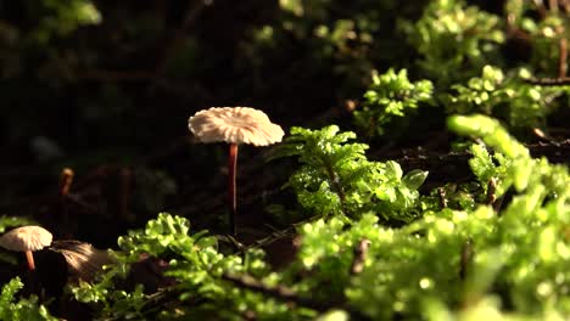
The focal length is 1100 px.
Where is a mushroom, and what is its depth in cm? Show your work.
Location: (234, 136)
Edge pixels: (232, 107), (235, 232)
Size in pixels = √((235 − 232)² + (232 − 107)²) = 125 px
Real size ≈ 2.2 cm
Depth = focal length × real size / size in pixels = 1100 × 2.2 / 125 = 19.4 cm
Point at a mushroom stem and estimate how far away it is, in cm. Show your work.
Location: (233, 186)
Edge pixels: (232, 234), (233, 142)
Size in pixels = √((233 − 232)² + (234 − 142)²) = 92 px
Real size ≈ 1.7 cm
Depth = focal length × real size / size in pixels = 1100 × 1.7 / 92 = 20.3 cm
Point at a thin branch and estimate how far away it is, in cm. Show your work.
Location: (277, 292)
Edge pixels: (223, 275), (337, 307)
Size in pixels = √((337 − 223)² + (307 − 275)²) = 118 px
Real size ≈ 1.7 cm
Depth = focal length × real size / size in pixels = 1100 × 1.7 / 118 = 15.8 cm
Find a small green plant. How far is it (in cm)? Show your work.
Location: (348, 178)
Edge pixels: (281, 150), (417, 204)
Size in pixels = √((417 − 281)² + (204 − 150)²) = 146 px
Real size ≈ 2.7 cm
Depth = focal length × real size / size in pixels = 1100 × 2.7 / 146 = 20.3 cm
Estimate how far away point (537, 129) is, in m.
0.24
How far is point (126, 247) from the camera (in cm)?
19.4
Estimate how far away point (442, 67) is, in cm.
26.3
